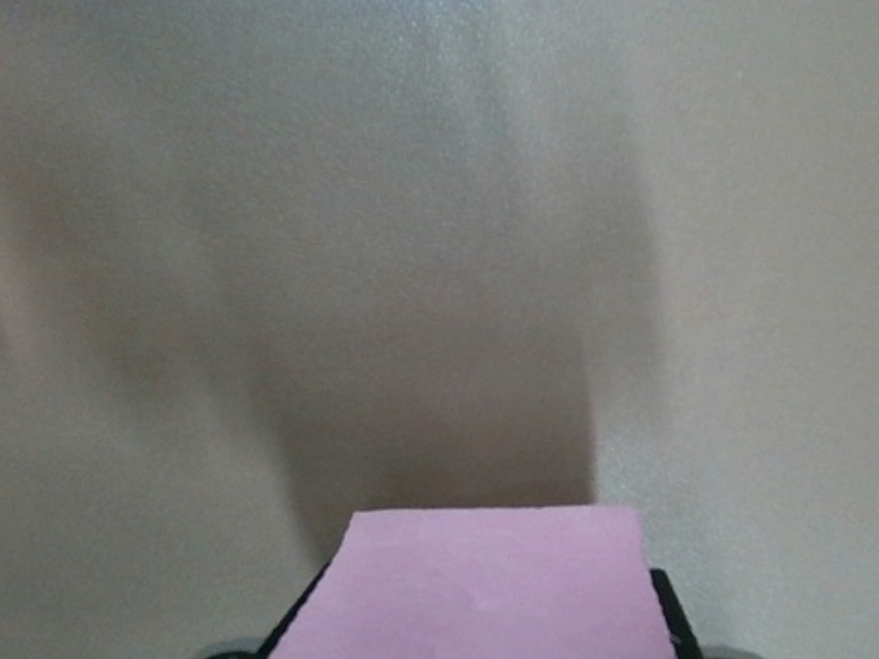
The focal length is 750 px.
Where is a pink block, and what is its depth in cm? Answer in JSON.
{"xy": [473, 652], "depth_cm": 11.6}
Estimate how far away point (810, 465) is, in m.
0.20
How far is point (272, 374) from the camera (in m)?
0.18
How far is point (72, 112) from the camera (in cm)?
16.5
